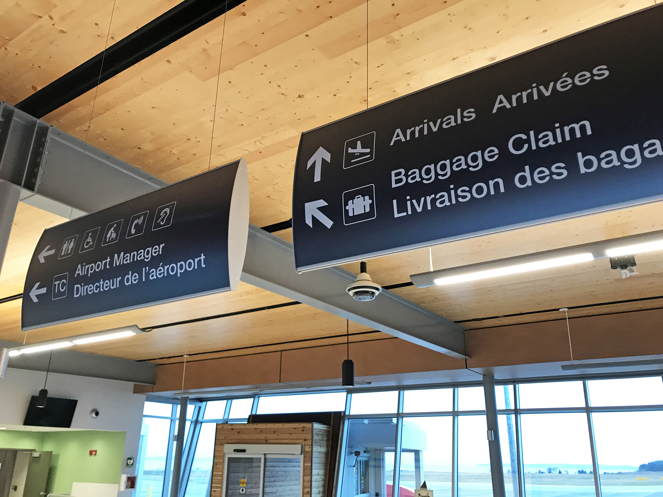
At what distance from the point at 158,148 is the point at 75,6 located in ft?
3.56

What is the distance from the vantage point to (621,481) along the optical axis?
815cm

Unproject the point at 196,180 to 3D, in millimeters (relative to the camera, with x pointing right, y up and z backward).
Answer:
(-609, 306, -2336)

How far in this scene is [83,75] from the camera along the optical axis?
9.16ft

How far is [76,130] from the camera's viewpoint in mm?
3193

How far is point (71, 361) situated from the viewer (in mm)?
9633

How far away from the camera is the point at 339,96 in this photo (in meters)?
2.94

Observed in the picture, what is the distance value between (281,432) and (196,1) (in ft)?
29.3

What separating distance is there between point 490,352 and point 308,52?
5.81m

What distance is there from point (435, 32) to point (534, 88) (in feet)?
3.43

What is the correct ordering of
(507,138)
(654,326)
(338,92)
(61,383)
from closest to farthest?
(507,138), (338,92), (654,326), (61,383)

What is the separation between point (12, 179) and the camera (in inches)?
111

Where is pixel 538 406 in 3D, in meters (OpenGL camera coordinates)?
(3.65, -2.78, -9.18)

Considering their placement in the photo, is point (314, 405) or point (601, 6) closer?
point (601, 6)

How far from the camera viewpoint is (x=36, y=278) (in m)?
2.69

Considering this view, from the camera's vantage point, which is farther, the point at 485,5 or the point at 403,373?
the point at 403,373

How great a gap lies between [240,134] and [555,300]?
464cm

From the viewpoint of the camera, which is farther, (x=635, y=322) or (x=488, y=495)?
(x=488, y=495)

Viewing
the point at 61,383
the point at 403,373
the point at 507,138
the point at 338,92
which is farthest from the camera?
the point at 61,383

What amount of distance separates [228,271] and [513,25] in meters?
1.76

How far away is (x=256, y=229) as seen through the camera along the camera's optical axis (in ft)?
14.6

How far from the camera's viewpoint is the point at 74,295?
2.49m

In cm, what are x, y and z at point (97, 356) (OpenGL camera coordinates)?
(-455, -210, -1010)
